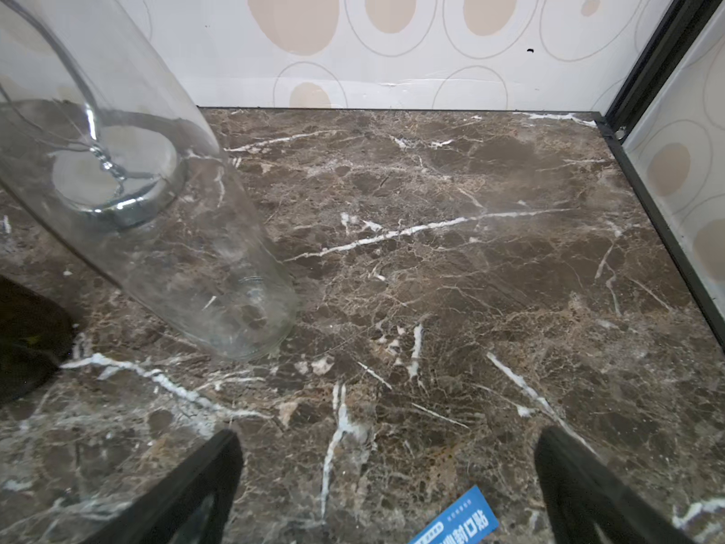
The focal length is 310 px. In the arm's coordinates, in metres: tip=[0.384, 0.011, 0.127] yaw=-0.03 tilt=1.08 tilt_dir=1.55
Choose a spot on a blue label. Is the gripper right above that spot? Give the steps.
Blue label: pixel (467, 522)
Going straight down, the gripper lands at: (390, 473)
Error right in the picture ≈ 0.043 m
Error up in the picture ≈ -0.022 m
Picture right, in the arm's axes = (cos(yaw), sin(yaw)) = (cos(-0.03), sin(-0.03)) = (1.000, -0.030)
Picture up, in the arm's axes = (-sin(yaw), cos(yaw)) = (0.030, 1.000)
Move = error right × picture right + error up × picture up = 0.043 × (1.000, -0.030) + (-0.022) × (0.030, 1.000) = (0.042, -0.023) m
Target = tip + move = (0.384, 0.011) + (0.042, -0.023) = (0.426, -0.012) m
Distance to move = √(0.042² + (-0.023)²) = 0.048 m
Lined up (within 0.02 m)? 0.048 ≥ 0.02, so no
